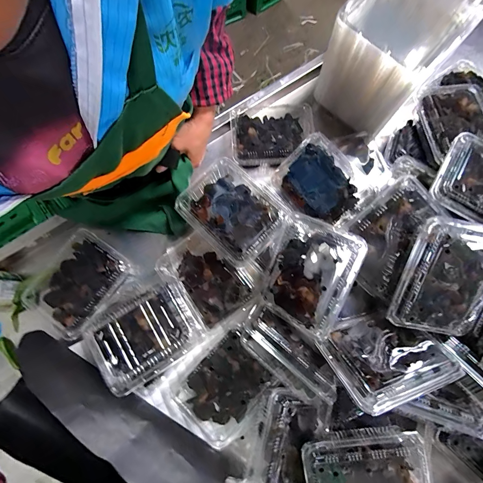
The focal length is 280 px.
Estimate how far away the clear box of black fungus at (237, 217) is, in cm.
50.8
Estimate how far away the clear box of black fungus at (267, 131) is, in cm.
59.3
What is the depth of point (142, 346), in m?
0.425
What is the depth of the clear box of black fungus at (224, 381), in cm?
49.5
